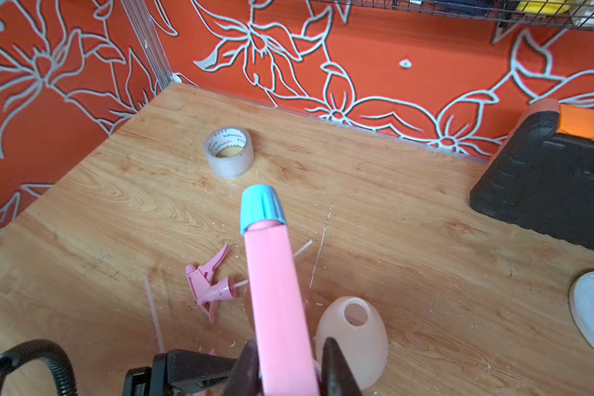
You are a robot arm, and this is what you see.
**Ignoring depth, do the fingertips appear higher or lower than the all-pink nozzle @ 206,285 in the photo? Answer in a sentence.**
In the photo, the fingertips appear lower than the all-pink nozzle @ 206,285.

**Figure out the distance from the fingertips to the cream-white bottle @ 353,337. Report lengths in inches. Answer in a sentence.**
The gap between the jaw tips and the cream-white bottle @ 353,337 is about 6.9 inches.

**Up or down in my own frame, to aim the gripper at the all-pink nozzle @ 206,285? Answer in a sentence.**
For pointing at the all-pink nozzle @ 206,285, the required vertical shift in the gripper's frame is down.

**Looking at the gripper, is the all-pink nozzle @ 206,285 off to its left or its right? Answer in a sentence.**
The all-pink nozzle @ 206,285 lies to the gripper's left.

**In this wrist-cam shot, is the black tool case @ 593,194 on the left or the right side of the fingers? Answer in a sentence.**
Relative to my fingers, the black tool case @ 593,194 is on my right.

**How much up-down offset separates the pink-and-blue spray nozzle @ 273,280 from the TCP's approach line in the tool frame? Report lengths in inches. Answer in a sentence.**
In the wrist view, the vertical jog that puts the tool tip in line with the pink-and-blue spray nozzle @ 273,280 is 1.0 inches up.

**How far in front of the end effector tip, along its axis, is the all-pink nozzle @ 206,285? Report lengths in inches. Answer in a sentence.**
Along the gripper's pointing direction, the all-pink nozzle @ 206,285 lies ahead of the fingertips by 9.8 inches.

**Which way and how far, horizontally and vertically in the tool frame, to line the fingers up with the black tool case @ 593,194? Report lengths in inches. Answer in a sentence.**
To line the gripper up with the black tool case @ 593,194 in its own frame, it should move 14.1 inches right and 2.4 inches down.

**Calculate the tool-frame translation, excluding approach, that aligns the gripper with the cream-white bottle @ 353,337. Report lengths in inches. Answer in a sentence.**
The sideways and vertical offset from the gripper's axis to the cream-white bottle @ 353,337 is 2.1 inches right and 5.0 inches down.

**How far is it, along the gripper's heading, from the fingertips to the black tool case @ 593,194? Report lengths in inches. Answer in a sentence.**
The forward distance from the fingertips along the gripper's axis to the black tool case @ 593,194 is 9.5 inches.

